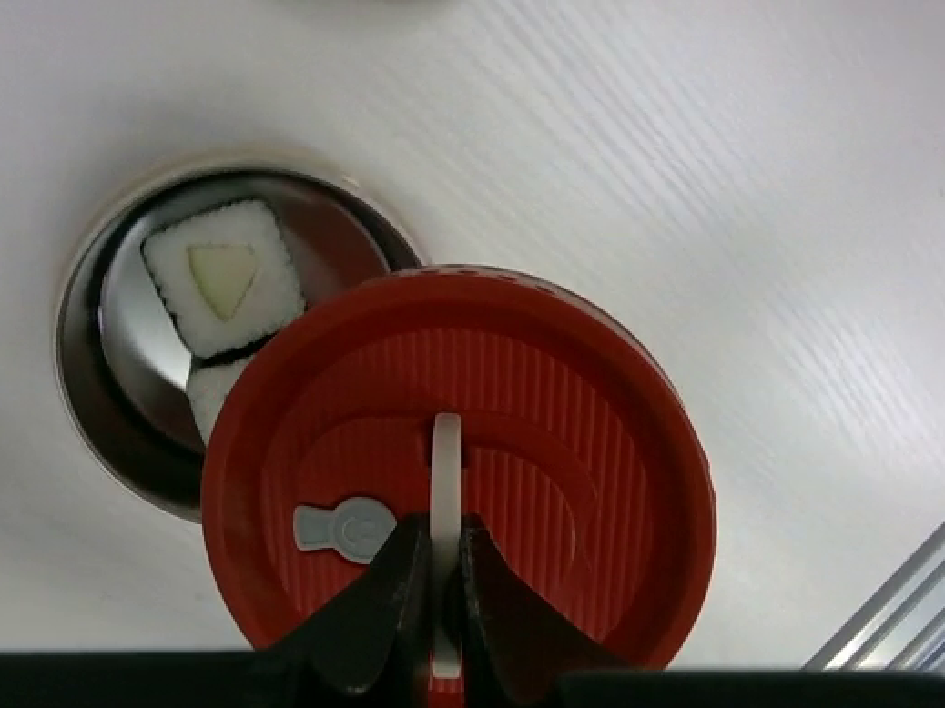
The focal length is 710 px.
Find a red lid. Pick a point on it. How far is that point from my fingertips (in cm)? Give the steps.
Where the fingertips would meet: at (441, 529), depth ≈ 14.9 cm
Red lid: at (587, 483), depth ≈ 15.5 cm
Ahead = object depth − fingertip depth = 15.5 − 14.9 = 0.6 cm
Right of the fingertips ≈ 3.2 cm
Down from the fingertips ≈ -0.9 cm
Straight-line distance = √(ahead² + right² + down²) = √(0.6² + 3.2² + (-0.9)²) = 3.4 cm
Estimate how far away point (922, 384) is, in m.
0.34
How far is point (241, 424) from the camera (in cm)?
14.7
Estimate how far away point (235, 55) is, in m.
0.22
